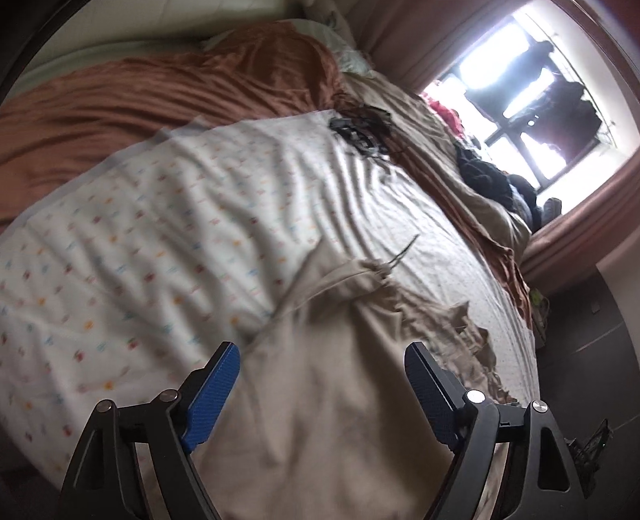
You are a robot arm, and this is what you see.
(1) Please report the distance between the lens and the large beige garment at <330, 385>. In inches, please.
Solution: 7.4
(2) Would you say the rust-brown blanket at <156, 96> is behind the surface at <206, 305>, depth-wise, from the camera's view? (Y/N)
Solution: Y
